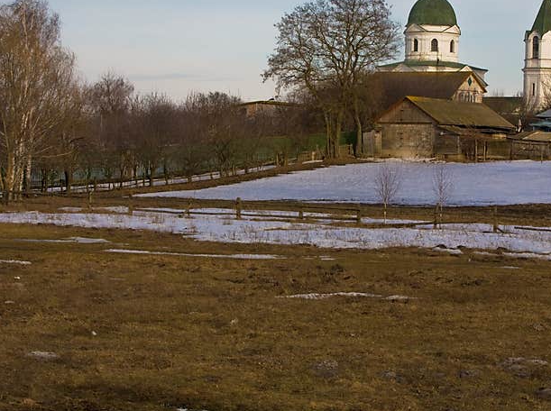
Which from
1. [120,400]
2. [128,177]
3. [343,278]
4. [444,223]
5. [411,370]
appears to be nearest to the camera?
[120,400]

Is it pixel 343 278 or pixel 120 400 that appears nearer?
pixel 120 400

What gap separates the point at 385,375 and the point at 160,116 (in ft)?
201

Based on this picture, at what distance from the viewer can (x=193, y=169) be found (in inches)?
2784

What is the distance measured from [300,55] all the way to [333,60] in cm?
265

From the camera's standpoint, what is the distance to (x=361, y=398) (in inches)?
447

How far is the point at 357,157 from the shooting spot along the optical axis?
79.3 m

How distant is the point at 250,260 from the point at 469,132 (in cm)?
5578

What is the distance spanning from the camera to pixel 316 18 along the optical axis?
72426 mm

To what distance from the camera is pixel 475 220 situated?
38116 mm

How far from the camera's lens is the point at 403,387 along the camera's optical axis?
12010mm

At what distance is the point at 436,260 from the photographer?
25850mm

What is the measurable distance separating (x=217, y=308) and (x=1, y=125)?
3359cm

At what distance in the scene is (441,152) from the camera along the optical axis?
76.8 meters

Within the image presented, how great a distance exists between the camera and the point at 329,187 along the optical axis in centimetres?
5922

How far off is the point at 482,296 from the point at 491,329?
3.55m

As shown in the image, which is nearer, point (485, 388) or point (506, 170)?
point (485, 388)

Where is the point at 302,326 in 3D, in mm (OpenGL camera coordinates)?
(465, -2083, -15841)

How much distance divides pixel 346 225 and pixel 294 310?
18.5m

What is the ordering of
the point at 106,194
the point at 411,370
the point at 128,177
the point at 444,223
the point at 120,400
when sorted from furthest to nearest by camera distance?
the point at 128,177
the point at 106,194
the point at 444,223
the point at 411,370
the point at 120,400

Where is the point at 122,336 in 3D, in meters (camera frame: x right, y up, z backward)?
(-2.44, -2.09, -14.74)

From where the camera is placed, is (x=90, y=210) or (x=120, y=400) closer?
(x=120, y=400)

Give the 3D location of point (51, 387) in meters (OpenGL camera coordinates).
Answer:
(-2.73, -2.22, -11.34)
